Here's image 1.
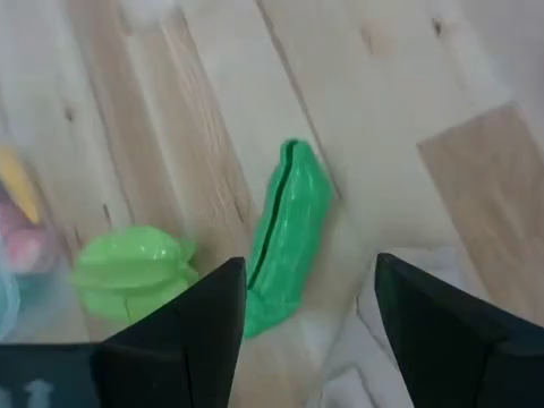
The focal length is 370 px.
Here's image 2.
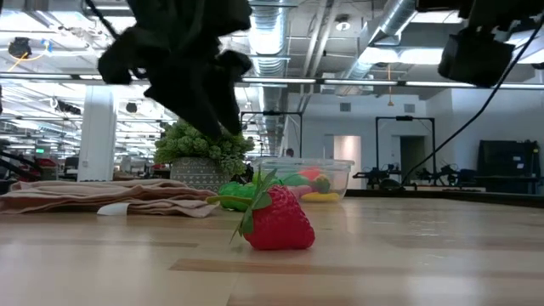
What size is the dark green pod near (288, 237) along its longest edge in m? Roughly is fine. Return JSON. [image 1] {"answer_m": 0.09}
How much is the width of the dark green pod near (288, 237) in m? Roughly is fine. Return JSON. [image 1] {"answer_m": 0.03}
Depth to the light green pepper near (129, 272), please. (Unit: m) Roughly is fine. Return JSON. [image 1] {"answer_m": 0.18}
